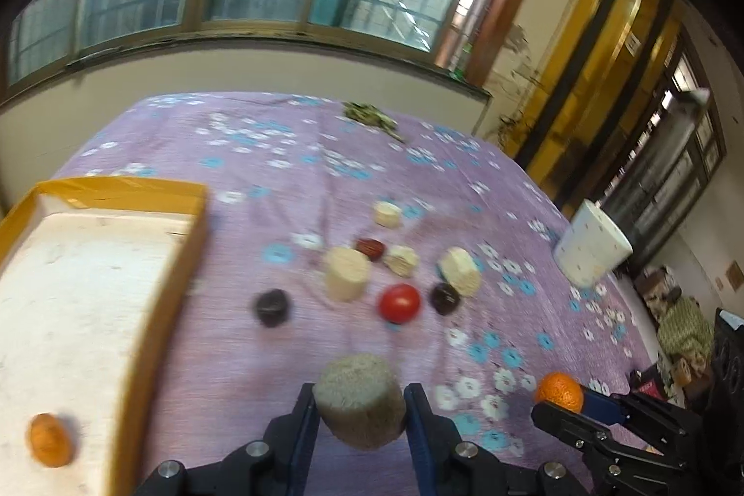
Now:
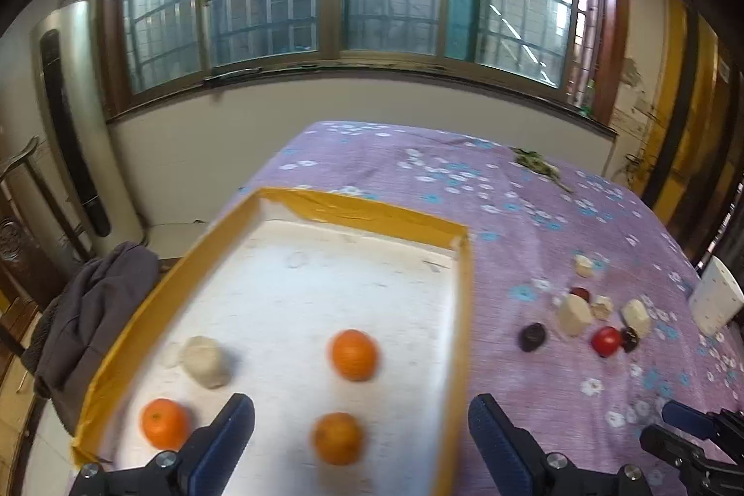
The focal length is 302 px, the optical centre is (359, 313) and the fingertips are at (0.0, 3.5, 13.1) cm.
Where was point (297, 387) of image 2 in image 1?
[30, 389]
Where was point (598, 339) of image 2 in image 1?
[386, 302]
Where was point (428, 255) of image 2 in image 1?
[174, 225]
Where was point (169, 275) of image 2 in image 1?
out of view
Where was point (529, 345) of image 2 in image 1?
[269, 318]
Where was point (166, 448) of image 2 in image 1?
out of view
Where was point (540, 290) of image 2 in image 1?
[300, 246]
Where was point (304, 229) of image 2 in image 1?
[73, 218]
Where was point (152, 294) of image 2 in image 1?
out of view
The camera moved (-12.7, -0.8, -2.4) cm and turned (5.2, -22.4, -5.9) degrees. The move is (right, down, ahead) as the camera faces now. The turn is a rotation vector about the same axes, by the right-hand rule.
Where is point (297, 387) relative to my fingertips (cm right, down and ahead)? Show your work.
Same point in image 1: (30, 389)
Lens distortion: too large to triangulate
Depth by eye ≈ 20.2 cm
Right of the camera ≈ -4.3 cm
Down from the camera ≈ 5.2 cm
From the fingertips = (right, down, depth) − fingertips = (-4.3, 5.2, 20.2) − (0.0, 3.5, 13.1) = (-4.3, 1.7, 7.1) cm
Would the fingertips close on that exact spot? no
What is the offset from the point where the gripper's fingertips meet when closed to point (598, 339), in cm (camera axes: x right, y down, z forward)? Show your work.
Same point in image 1: (386, 302)
Lens distortion: too large to triangulate
Depth by eye ≈ 21.8 cm
Right of the camera ≈ 22.4 cm
Down from the camera ≈ 2.5 cm
From the fingertips = (right, down, depth) − fingertips = (22.4, 2.5, 21.8) − (0.0, 3.5, 13.1) = (22.4, -1.0, 8.7) cm
Would the fingertips close on that exact spot? no
